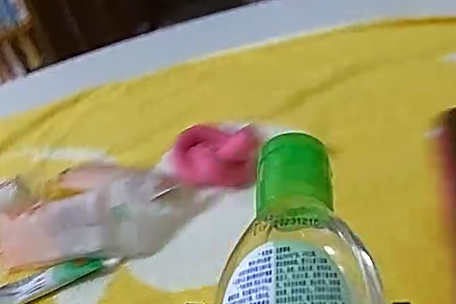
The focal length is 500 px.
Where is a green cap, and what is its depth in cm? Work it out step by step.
Pixel: (294, 165)
Endpoints: (256, 175), (330, 169)
Size in the image = sqrt((330 - 256)^2 + (175 - 169)^2) = 74 px
Physical size ≈ 2.1 cm
Distance from the camera = focal length * physical size / size in the image = 500 * 2.1 / 74 = 14.2 cm
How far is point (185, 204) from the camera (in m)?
0.314
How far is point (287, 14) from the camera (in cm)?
54.4
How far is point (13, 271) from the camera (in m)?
0.301
